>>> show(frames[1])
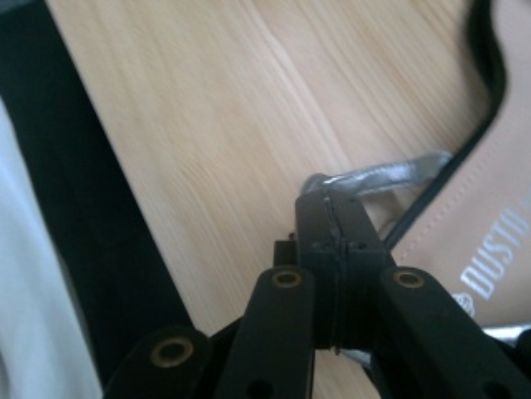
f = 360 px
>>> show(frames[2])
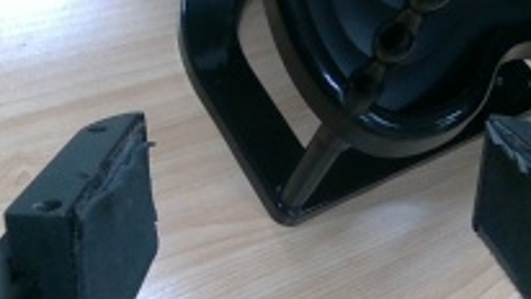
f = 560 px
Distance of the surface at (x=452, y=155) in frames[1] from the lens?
Somewhere near 0.151 m.
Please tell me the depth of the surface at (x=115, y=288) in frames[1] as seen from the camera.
0.164 m, roughly.
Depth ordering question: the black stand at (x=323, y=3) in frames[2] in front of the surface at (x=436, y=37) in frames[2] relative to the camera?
Yep.
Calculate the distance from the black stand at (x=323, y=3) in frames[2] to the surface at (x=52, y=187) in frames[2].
They're about 0.201 m apart.
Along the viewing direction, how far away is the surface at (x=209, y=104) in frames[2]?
0.359 m, roughly.
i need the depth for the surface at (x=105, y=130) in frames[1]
0.170 m or so.
